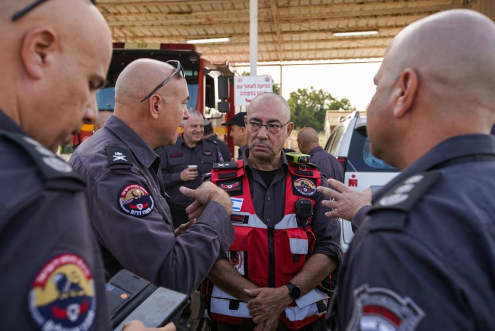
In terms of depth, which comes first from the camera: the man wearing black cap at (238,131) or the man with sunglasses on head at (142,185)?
The man with sunglasses on head.
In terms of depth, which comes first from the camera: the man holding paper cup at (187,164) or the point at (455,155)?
The point at (455,155).
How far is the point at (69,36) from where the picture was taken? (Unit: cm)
128.2 cm.
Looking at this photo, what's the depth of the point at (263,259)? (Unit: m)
2.001 m.
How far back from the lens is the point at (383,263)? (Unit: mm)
1249 mm.
